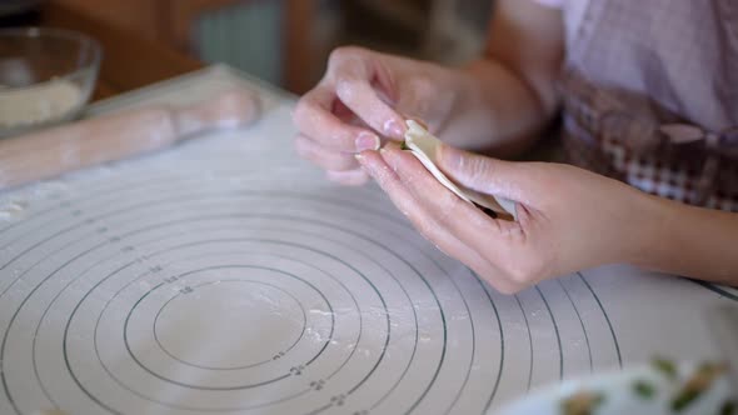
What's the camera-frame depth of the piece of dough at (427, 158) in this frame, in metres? 0.510m.
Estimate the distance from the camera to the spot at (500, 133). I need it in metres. 0.698m.
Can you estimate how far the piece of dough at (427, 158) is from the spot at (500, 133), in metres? 0.199m.
